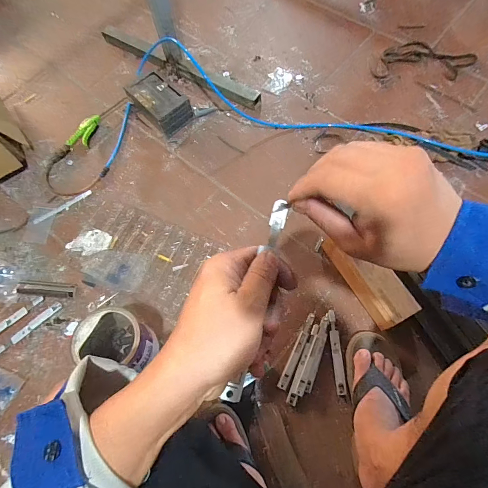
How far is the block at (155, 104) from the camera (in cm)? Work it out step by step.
Edge pixels: (137, 79), (184, 126)
True span ≈ 20.5 cm
Apparent span = √((184 - 137)² + (126 - 79)²) = 66 px
Focal length ≈ 320 px
Depth = focal length × true span / apparent span = 320 × 20.5 / 66 = 99.4 cm
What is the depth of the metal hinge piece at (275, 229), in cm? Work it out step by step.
Edge pixels: (280, 199), (261, 252)
True span ≈ 5.2 cm
Apparent span = √((280 - 261)² + (252 - 199)²) = 56 px
Depth = focal length × true span / apparent span = 320 × 5.2 / 56 = 29.7 cm
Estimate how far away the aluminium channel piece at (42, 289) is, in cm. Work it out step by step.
Edge pixels: (16, 286), (75, 291)
True span ≈ 15.3 cm
Apparent span = √((75 - 16)² + (291 - 286)²) = 59 px
Depth = focal length × true span / apparent span = 320 × 15.3 / 59 = 83.0 cm
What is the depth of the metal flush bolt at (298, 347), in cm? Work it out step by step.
Edge pixels: (313, 312), (281, 389)
True span ≈ 19.1 cm
Apparent span = √((313 - 281)² + (389 - 312)²) = 83 px
Depth = focal length × true span / apparent span = 320 × 19.1 / 83 = 73.6 cm
